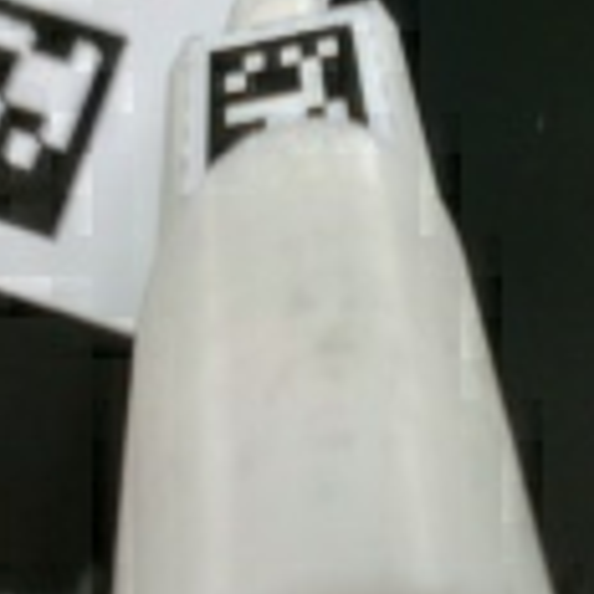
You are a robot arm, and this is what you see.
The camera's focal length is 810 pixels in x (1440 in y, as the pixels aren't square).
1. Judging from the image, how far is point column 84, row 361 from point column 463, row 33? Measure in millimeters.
roughly 102 mm
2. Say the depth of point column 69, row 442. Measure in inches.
roughly 5.5 in
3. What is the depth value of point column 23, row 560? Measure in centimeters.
roughly 13.1 cm
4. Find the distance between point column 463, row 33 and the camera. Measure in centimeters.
roughly 19.5 cm
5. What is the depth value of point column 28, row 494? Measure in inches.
roughly 5.4 in
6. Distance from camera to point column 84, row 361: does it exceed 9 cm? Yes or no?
yes
